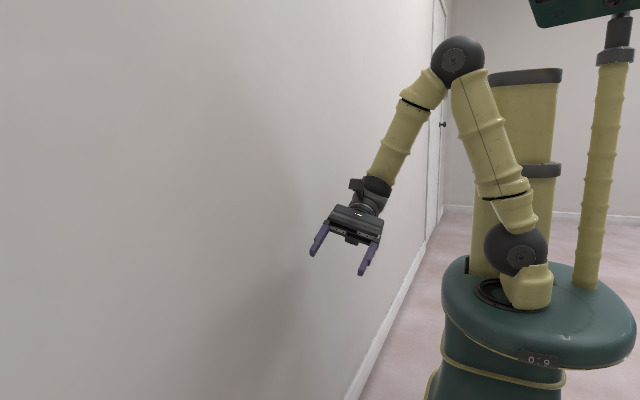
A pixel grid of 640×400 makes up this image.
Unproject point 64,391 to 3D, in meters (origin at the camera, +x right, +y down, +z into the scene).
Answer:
(-0.265, 0.198, 0.355)

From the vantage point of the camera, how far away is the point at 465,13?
3.621 meters

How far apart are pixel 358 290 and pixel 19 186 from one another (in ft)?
3.580

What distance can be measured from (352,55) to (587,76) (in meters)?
3.418

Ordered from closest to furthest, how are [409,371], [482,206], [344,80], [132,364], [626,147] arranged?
[132,364] < [482,206] < [344,80] < [409,371] < [626,147]

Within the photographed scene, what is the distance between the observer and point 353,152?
111.8 cm

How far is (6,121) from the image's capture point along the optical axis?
299mm

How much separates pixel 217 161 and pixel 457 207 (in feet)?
12.786

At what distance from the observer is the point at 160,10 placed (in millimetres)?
431

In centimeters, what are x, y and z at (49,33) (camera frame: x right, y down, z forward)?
(-25.5, -15.7, 32.4)

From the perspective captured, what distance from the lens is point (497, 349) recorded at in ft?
2.062

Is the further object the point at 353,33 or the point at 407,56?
the point at 407,56

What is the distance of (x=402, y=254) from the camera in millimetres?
1994

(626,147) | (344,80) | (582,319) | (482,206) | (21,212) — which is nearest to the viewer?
(21,212)

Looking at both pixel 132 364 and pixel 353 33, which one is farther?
pixel 353 33

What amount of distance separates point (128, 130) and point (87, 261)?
0.153m

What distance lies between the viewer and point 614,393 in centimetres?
128.7

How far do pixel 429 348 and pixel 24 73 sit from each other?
1683 millimetres

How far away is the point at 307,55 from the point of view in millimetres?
791

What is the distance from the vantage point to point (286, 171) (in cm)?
73.7

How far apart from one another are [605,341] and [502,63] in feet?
12.142

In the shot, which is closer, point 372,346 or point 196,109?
point 196,109

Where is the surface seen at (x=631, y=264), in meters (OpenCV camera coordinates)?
(2.227, 0.461, 2.454)
